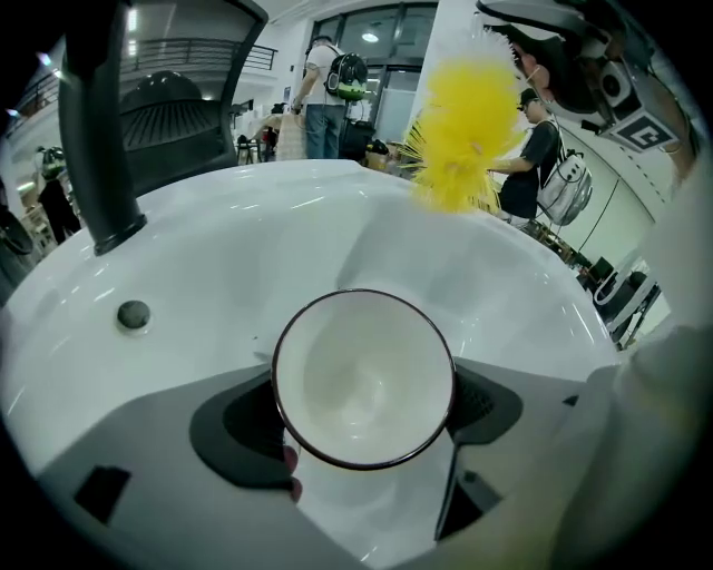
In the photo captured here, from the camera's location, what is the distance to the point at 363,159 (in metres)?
2.667

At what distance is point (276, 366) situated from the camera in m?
0.069

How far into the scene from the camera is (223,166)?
40.2 centimetres

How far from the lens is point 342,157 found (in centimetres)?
262.8

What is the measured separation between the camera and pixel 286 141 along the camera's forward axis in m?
1.180

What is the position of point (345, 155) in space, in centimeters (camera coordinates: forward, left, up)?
(256.4, 19.8, 224.2)

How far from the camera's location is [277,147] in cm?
117.0

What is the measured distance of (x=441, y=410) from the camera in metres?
0.061

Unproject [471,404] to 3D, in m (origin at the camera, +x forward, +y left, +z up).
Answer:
(0.059, -0.054, -0.058)

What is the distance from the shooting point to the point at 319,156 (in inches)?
53.92

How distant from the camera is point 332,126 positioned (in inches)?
49.39
